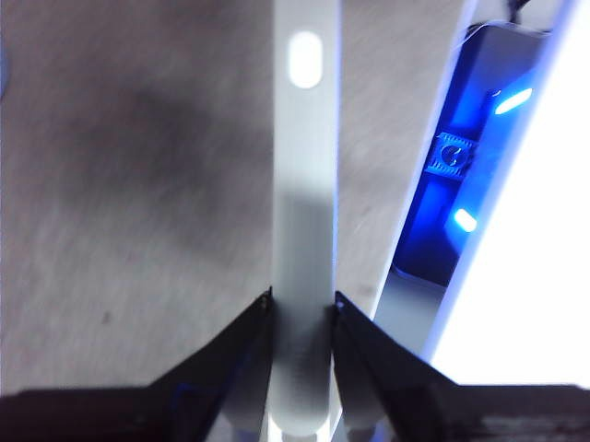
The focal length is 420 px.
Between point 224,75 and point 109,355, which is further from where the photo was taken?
point 109,355

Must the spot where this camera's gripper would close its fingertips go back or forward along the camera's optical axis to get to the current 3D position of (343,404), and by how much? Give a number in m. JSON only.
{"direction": "back", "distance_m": 0.021}

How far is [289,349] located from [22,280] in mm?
224

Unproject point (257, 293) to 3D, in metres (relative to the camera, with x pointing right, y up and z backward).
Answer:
(-0.026, -0.043, -0.248)

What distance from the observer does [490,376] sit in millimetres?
239

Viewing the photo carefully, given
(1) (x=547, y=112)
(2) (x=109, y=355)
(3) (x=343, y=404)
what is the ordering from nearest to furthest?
(3) (x=343, y=404) < (1) (x=547, y=112) < (2) (x=109, y=355)

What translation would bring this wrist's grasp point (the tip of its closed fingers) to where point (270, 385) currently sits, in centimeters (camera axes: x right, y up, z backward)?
(-0.9, -2.0, 1.3)

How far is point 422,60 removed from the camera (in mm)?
218

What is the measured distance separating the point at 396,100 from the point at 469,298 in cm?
11.6

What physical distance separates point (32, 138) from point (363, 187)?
194 millimetres

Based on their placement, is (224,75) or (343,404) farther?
(224,75)

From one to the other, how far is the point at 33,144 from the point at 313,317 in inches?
8.63

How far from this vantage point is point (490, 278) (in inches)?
9.02

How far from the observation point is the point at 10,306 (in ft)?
0.87

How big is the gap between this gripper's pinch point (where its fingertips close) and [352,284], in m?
0.11

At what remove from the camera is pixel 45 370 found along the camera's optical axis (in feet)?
0.89

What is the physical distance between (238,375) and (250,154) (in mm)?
165

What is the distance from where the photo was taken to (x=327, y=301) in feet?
0.38

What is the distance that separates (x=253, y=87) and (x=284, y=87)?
0.13 metres

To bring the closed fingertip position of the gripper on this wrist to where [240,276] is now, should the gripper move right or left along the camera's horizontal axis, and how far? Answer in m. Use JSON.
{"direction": "left", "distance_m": 0.037}

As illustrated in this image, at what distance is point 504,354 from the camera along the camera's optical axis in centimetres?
23.6

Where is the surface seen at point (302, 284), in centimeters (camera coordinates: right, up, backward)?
(0.0, -1.7, -11.5)

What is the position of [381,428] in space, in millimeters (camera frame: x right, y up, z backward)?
(15, -40, -81)

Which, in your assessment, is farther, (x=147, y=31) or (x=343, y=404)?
(x=147, y=31)

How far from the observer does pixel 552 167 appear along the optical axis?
0.21m

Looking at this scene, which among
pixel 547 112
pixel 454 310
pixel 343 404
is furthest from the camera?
pixel 454 310

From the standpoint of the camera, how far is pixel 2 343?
0.887 feet
